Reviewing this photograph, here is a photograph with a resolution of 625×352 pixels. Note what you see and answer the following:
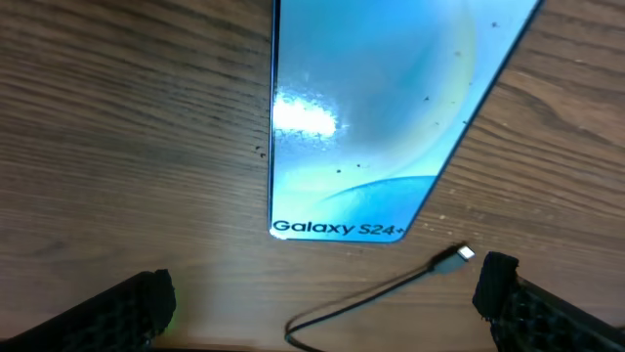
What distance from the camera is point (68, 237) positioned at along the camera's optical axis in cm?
18.0

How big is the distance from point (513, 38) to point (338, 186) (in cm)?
8.7

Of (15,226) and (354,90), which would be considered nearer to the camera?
(354,90)

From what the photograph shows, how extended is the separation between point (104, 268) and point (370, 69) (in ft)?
0.69

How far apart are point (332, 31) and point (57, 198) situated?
0.15 metres

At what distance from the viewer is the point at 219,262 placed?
0.21 meters

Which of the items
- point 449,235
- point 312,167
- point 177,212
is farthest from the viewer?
point 449,235

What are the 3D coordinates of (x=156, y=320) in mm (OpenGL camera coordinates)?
(-48, -44, -96)

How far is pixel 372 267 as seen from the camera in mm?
219

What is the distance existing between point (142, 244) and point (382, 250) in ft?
0.48

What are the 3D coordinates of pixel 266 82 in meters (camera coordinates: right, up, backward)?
(-0.017, 0.033, -0.113)

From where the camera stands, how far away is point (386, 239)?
0.611ft

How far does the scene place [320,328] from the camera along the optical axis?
0.31m

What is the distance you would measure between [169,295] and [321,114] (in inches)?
3.22

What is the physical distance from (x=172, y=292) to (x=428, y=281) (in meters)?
0.19

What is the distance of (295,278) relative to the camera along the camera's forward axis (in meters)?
0.23

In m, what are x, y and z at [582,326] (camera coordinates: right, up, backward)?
(0.055, -0.030, -0.064)

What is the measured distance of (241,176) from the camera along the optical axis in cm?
14.8

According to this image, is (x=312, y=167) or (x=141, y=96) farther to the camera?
(x=312, y=167)

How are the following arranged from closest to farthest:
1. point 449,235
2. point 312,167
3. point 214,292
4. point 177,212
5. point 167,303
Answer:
1. point 167,303
2. point 312,167
3. point 177,212
4. point 449,235
5. point 214,292

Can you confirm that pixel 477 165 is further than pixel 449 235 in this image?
No

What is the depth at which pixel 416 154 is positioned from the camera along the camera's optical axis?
0.452ft

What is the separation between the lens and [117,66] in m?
0.11
